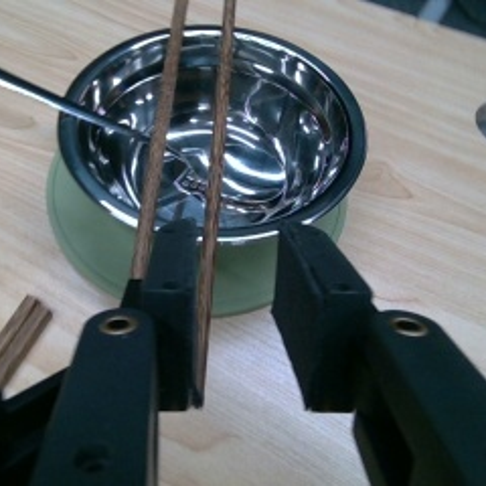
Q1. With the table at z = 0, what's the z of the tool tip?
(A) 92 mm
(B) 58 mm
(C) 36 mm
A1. (A)

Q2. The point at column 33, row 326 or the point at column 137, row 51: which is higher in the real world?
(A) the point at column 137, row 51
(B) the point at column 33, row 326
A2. (A)

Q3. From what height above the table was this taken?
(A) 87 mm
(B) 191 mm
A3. (B)

